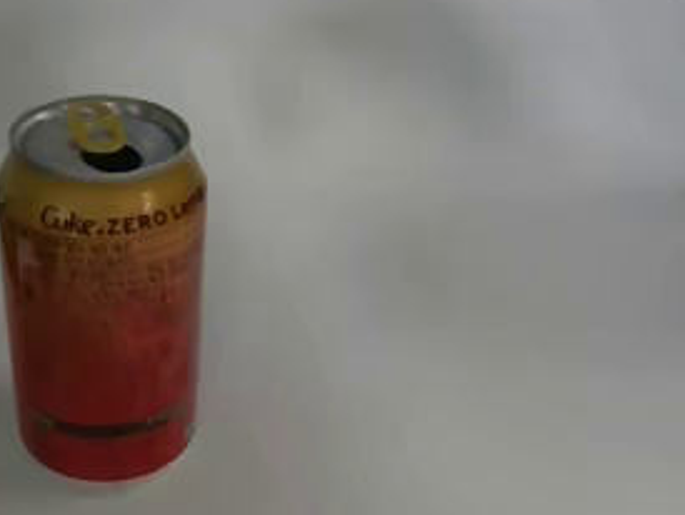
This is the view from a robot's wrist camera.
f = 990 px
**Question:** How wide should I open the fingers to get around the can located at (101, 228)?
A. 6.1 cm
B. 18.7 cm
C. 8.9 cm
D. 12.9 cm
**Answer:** A.

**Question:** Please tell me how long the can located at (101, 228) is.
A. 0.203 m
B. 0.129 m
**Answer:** B.

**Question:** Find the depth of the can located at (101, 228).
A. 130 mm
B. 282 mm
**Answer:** B.

